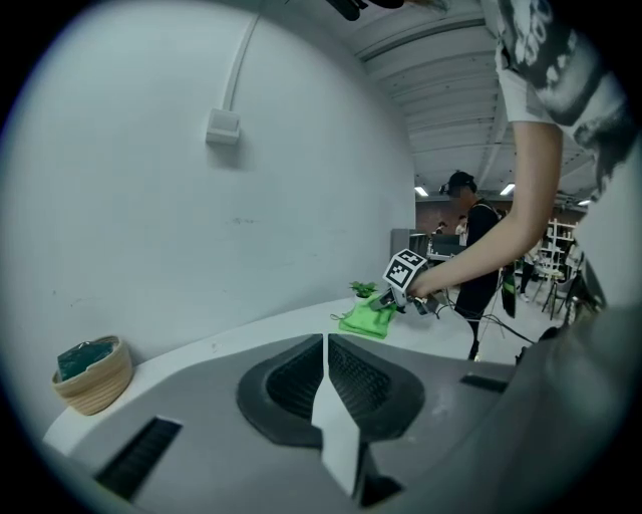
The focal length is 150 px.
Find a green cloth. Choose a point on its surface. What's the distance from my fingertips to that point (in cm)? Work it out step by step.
Where the fingertips would meet: at (332, 327), depth ≈ 11.0 cm
Green cloth: at (362, 320), depth ≈ 42.6 cm
Ahead = object depth − fingertip depth = 42.6 − 11.0 = 31.6 cm
Right of the fingertips ≈ 11.4 cm
Down from the fingertips ≈ 13.5 cm
Distance = √(ahead² + right² + down²) = √(31.6² + 11.4² + 13.5²) = 36.2 cm
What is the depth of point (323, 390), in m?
0.225
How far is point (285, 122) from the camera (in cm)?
43.1
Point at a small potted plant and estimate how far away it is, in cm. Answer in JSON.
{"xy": [364, 291], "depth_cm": 51.2}
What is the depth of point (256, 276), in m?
0.446
